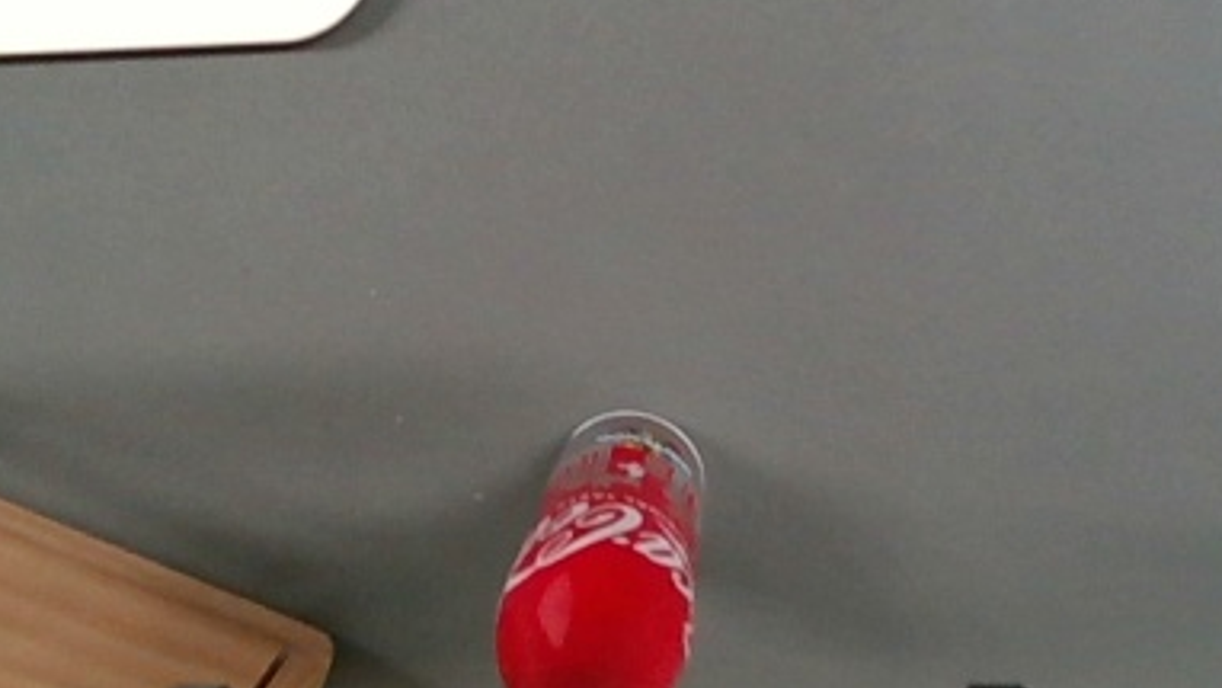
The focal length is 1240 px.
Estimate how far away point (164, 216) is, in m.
0.412
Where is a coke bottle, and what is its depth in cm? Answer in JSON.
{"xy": [596, 603], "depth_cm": 30.6}
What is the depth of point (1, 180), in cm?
41.1
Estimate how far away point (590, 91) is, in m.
0.399
